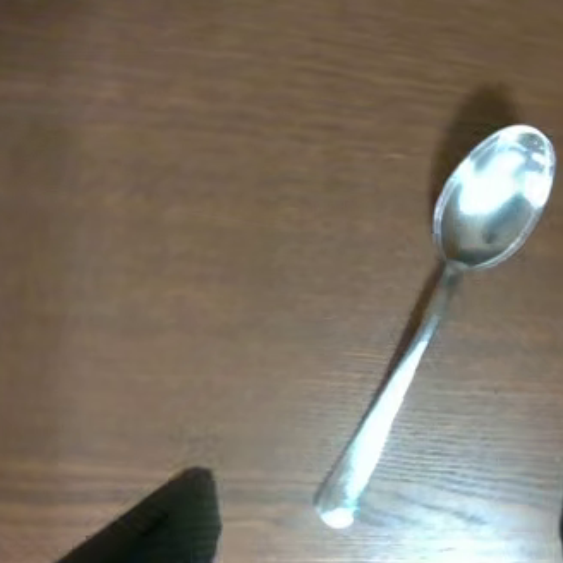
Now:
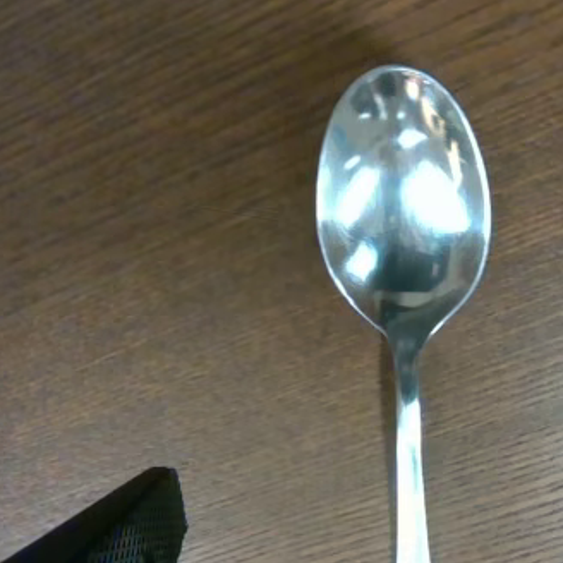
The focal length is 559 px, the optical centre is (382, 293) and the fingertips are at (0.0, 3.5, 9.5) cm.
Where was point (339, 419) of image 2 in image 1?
[388, 298]
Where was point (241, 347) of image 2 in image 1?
[355, 228]
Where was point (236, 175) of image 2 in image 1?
[408, 132]
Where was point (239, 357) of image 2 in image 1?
[350, 233]
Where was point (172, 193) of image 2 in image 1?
[367, 121]
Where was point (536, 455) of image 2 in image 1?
[494, 365]
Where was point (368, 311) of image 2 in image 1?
[447, 241]
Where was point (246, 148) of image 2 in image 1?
[422, 122]
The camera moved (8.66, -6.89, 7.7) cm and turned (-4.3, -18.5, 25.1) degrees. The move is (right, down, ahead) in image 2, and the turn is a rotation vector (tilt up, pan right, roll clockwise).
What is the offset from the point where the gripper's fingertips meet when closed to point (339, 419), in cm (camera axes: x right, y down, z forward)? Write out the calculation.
Same point in image 1: (388, 298)
Lens distortion: small
Corrected for the turn = (388, 298) rotated by (4.3, 18.5, -25.1) degrees = (562, 212)
Disparity in x = 562 - 339 = 223 px
Pixels from centre = 562 - 382 = 180 px
Depth = (focal length · move right - pixels from centre · move ahead) / disparity = (559 · 8.66 - 180 · 7.7) / 223 = (4840.94 - 1386) / 223 = 3454.94 / 223 = 15.5 cm
Right of the camera = (x - centre x) · depth / focal length = (339 - 382) · 15.5 / 559 = -1.2 cm
Down from the camera = (y - centre y) · depth / focal length = (419 - 293) · 15.5 / 559 = 3.5 cm
From the fingertips = (right, down, depth) - fingertips = (-1.2, 3.5, 15.5) - (0.0, 3.5, 9.5) = (-1.2, 0.0, 6.0) cm
Between the fingers? no
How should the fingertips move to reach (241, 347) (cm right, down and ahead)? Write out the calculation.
Same point in image 1: (355, 228)
Lens distortion: small
Corrected for the turn = (355, 228) rotated by (4.3, 18.5, -25.1) degrees = (498, 162)
Disparity in x = 498 - 241 = 257 px
Pixels from centre = 498 - 382 = 116 px
Depth = (focal length · move right - pixels from centre · move ahead) / disparity = (559 · 8.66 - 116 · 7.7) / 257 = (4840.94 - 893.2) / 257 = 3947.74 / 257 = 15.4 cm
Right of the camera = (x - centre x) · depth / focal length = (241 - 382) · 15.4 / 559 = -3.9 cm
Down from the camera = (y - centre y) · depth / focal length = (347 - 293) · 15.4 / 559 = 1.5 cm
From the fingertips = (right, down, depth) - fingertips = (-3.9, 1.5, 15.4) - (0.0, 3.5, 9.5) = (-3.9, -2.0, 5.9) cm
Between the fingers? no
